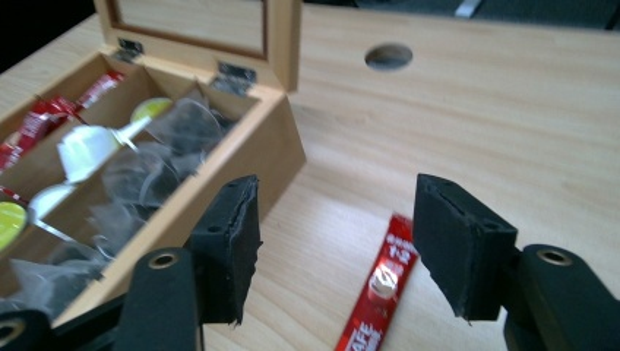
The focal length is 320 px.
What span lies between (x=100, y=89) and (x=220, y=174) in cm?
20.1

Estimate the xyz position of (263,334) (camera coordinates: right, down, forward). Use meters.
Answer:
(-0.028, 0.098, 0.195)

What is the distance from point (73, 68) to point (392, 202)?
31.2 centimetres

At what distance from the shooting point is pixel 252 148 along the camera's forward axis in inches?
8.06

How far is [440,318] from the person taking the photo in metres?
0.183

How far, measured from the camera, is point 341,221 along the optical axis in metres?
0.232

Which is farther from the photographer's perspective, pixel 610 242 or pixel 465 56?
pixel 465 56

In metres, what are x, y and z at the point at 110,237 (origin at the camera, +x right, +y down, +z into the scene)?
(-0.120, 0.038, 0.191)

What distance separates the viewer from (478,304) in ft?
0.240

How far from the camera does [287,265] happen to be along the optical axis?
0.720ft

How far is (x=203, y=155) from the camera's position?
0.215m

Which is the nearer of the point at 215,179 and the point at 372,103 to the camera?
the point at 215,179

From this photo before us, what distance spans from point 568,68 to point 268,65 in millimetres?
266

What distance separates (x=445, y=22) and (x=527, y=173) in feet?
0.702

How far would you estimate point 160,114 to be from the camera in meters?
0.223

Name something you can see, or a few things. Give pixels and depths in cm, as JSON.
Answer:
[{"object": "red sachet", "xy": [375, 291], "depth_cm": 18.6}]

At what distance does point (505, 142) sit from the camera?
0.246 meters

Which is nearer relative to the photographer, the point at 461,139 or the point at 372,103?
the point at 461,139
